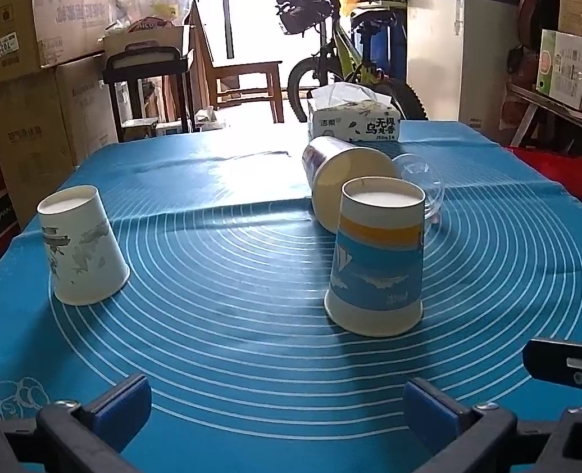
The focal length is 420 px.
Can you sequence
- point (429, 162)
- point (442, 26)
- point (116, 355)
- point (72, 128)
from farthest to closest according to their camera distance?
point (442, 26) > point (72, 128) > point (429, 162) > point (116, 355)

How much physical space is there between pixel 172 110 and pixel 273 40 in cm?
148.9

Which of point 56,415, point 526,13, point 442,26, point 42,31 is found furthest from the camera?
point 442,26

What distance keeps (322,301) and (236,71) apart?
190.6 centimetres

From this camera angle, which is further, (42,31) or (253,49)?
(253,49)

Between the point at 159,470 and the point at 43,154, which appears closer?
the point at 159,470

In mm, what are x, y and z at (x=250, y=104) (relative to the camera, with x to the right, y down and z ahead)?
(-245, -811, 2486)

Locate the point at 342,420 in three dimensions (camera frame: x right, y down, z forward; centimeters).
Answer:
(2.8, 9.6, 20.5)

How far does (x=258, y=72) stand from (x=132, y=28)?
1152 mm

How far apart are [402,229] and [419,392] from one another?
4.83 inches

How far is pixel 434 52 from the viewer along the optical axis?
1591 mm

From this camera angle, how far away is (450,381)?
0.733 feet

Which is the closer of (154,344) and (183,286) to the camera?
(154,344)

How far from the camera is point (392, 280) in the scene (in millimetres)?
244

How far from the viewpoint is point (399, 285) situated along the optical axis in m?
0.246

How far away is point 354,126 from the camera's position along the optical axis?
607 mm

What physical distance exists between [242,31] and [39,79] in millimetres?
2428

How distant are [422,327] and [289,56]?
300.6cm

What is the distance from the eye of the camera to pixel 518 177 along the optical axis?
0.503 metres

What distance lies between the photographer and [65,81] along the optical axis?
81.0 cm

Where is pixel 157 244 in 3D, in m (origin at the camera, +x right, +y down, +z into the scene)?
(-0.124, 0.006, 0.377)

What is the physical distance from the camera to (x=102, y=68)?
955mm

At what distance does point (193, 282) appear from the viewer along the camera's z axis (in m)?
0.323
